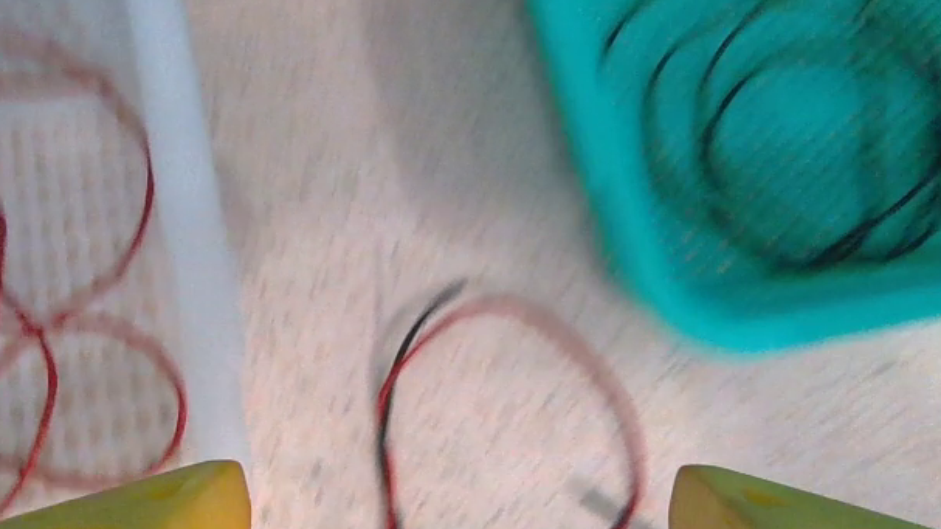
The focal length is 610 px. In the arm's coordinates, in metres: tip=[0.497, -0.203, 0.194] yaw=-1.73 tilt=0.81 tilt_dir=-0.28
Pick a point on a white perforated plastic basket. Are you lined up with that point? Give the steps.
White perforated plastic basket: at (72, 55)
Going straight down, the gripper lands at: (409, 485)
Offset right in the picture ≈ -0.161 m
Offset up in the picture ≈ 0.183 m
Picture right, in the arm's axes = (cos(yaw), sin(yaw)) = (cos(-1.73), sin(-1.73)) = (-0.159, -0.987)
Picture up, in the arm's axes = (-sin(yaw), cos(yaw)) = (0.987, -0.159)
Move = offset right × picture right + offset up × picture up = -0.161 × (-0.159, -0.987) + 0.183 × (0.987, -0.159) = (0.206, 0.130) m
Goal = tip + move = (0.497, -0.203) + (0.206, 0.130) = (0.703, -0.073) m
Distance to move = √(0.206² + 0.130²) = 0.244 m
Lined up (within 0.02 m)? 0.244 ≥ 0.02, so no
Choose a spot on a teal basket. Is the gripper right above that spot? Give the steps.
Teal basket: at (747, 55)
Going straight down, the gripper lands at: (409, 485)
Offset right in the picture ≈ 0.179 m
Offset up in the picture ≈ 0.225 m
Picture right, in the arm's axes = (cos(yaw), sin(yaw)) = (cos(-1.73), sin(-1.73)) = (-0.159, -0.987)
Picture up, in the arm's axes = (-sin(yaw), cos(yaw)) = (0.987, -0.159)
Move = offset right × picture right + offset up × picture up = 0.179 × (-0.159, -0.987) + 0.225 × (0.987, -0.159) = (0.194, -0.212) m
Goal = tip + move = (0.497, -0.203) + (0.194, -0.212) = (0.691, -0.415) m
Distance to move = √(0.194² + (-0.212)²) = 0.287 m
Lined up (within 0.02 m)? 0.287 ≥ 0.02, so no
